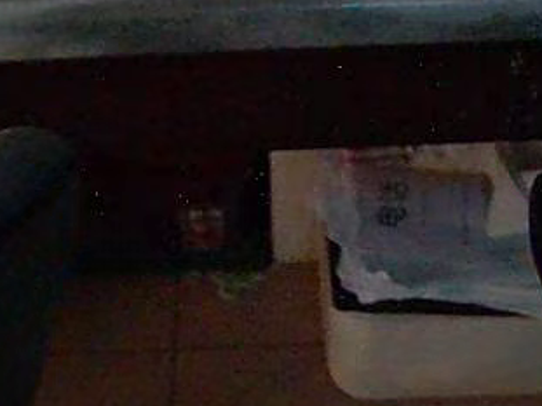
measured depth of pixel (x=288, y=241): 0.97 meters.
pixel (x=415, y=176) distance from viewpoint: 0.78 meters.
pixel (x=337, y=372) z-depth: 0.87 meters.
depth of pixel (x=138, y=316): 0.97 meters.
